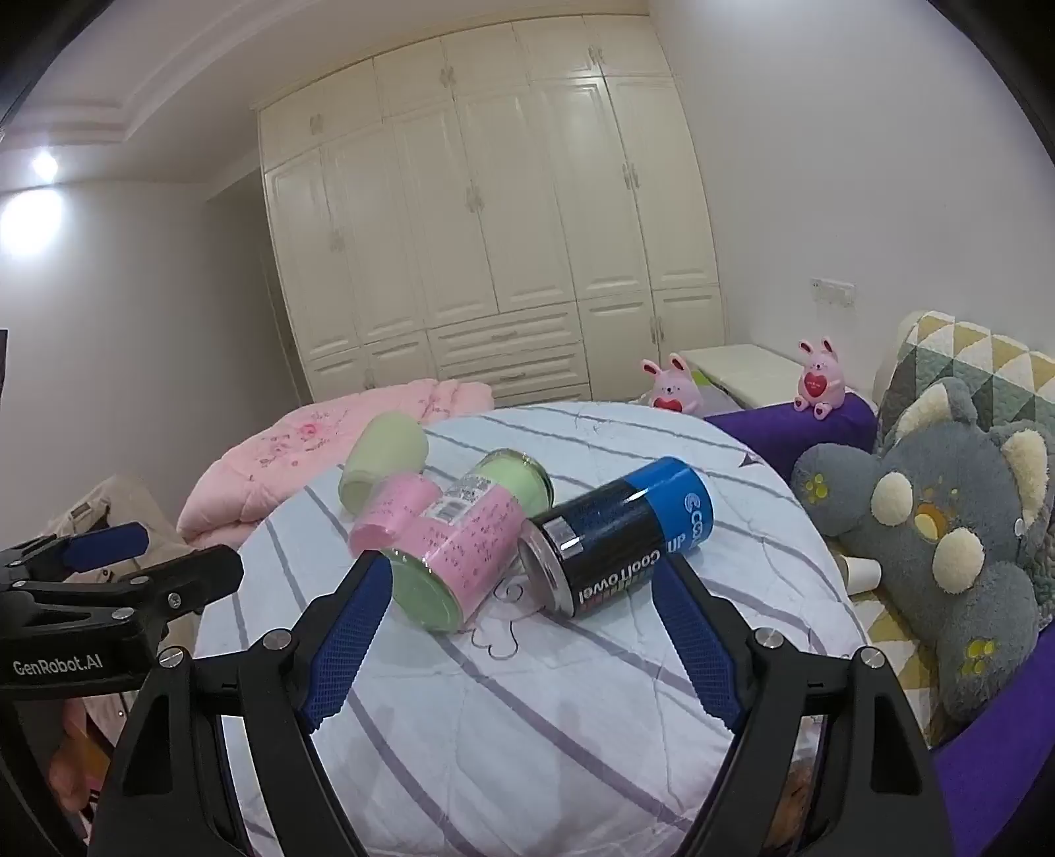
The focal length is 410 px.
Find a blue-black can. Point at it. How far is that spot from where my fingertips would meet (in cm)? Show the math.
Where the fingertips would meet: at (524, 564), depth: about 12.9 cm
Blue-black can: at (595, 546), depth: about 21.0 cm
Forward = object depth - fingertip depth = 21.0 - 12.9 = 8.1 cm
Right of the fingertips: about 3.8 cm
Down from the fingertips: about 1.3 cm
Total distance = sqrt(forward^2 + right^2 + down^2) = sqrt(8.1^2 + 3.8^2 + 1.3^2) = 9.0 cm
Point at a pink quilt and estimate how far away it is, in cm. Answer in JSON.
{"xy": [243, 486], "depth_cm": 92.7}
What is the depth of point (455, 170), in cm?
168.0
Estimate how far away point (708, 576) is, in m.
0.226
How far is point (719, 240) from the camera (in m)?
1.691
